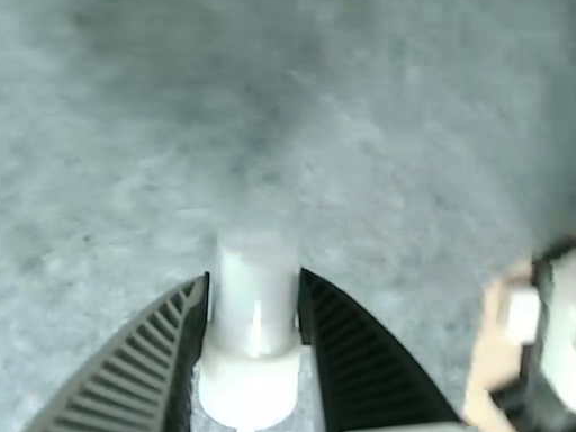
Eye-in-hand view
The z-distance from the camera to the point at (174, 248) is 17 cm.
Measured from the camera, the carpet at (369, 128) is 16 cm away.
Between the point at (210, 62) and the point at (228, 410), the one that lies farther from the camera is the point at (210, 62).
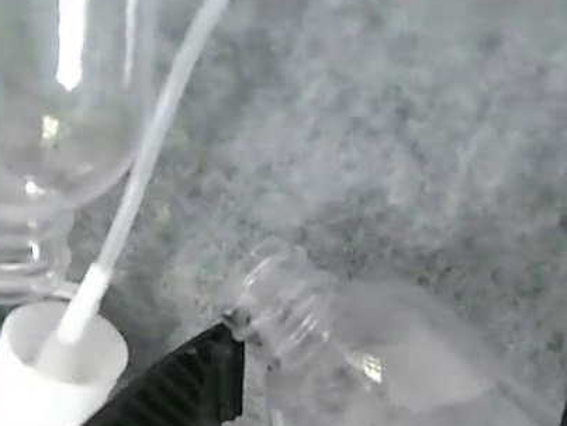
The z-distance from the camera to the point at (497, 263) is 13 cm.
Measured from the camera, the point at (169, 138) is 12 cm away.
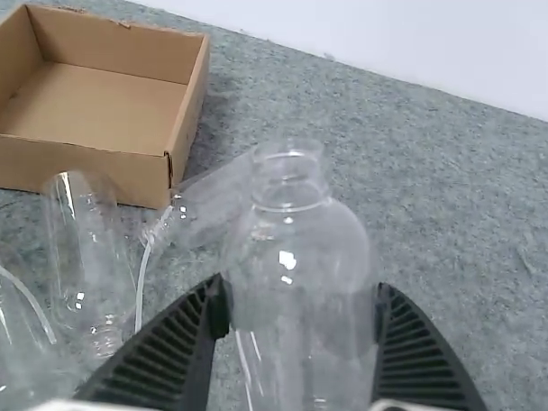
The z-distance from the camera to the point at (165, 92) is 36 cm.
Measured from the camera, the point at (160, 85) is 37 cm away.
